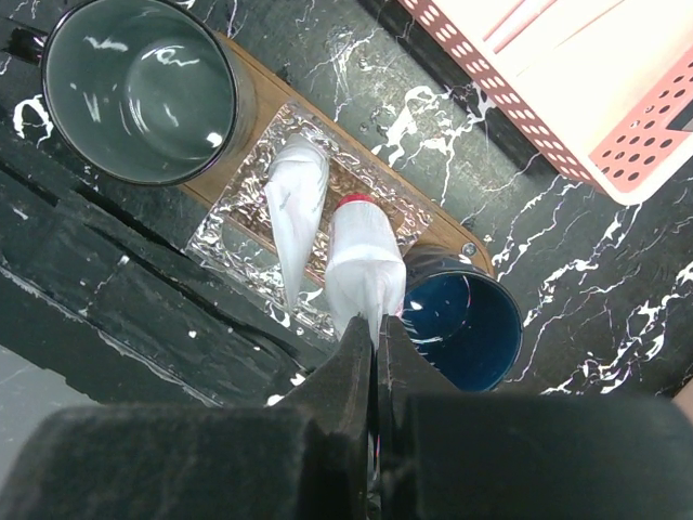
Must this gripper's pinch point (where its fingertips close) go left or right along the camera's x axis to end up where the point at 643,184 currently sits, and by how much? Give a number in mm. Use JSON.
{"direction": "right", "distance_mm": 186}

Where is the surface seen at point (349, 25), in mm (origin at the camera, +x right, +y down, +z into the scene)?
(3, -165, 332)

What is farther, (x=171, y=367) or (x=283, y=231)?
(x=171, y=367)

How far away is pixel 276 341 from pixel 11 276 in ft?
0.668

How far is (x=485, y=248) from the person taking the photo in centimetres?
35.2

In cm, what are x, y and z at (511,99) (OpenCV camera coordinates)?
(11.0, -10.6, 30.3)

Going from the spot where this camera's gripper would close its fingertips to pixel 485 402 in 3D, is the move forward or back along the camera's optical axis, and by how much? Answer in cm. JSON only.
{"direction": "back", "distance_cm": 11.6}

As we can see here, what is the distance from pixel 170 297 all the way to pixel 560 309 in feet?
1.071

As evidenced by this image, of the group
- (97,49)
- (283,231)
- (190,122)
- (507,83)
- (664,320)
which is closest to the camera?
(283,231)

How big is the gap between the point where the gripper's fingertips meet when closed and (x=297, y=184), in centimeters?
6.8

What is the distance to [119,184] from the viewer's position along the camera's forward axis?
35.5 centimetres

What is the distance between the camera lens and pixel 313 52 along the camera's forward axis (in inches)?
13.23

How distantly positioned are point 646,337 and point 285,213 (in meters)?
0.385

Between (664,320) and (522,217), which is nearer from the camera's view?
(522,217)

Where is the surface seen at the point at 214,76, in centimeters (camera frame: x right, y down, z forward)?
(-8.2, -11.6, 30.3)

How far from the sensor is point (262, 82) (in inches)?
12.34

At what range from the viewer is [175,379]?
39.7cm

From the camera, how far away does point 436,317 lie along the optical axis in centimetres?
36.1

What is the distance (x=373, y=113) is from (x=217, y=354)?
231 mm

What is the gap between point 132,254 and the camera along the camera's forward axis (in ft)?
1.223

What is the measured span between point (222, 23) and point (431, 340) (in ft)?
0.895

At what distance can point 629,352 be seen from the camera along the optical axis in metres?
0.411

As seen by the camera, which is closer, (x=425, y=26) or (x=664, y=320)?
(x=425, y=26)

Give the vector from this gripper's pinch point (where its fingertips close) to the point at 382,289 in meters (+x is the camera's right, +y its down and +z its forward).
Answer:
(0.008, -0.009, 0.003)

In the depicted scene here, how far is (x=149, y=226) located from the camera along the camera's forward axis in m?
0.366

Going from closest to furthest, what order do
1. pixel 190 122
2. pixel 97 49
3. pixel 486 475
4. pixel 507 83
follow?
pixel 486 475 → pixel 97 49 → pixel 507 83 → pixel 190 122

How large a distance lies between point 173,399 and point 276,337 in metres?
0.097
